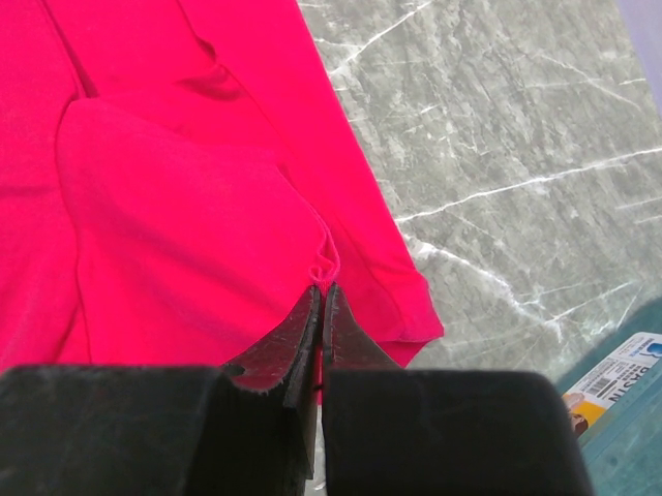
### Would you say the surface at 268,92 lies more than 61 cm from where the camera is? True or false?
false

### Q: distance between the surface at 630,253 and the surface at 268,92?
34.3 cm

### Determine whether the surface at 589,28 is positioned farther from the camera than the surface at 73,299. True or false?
true

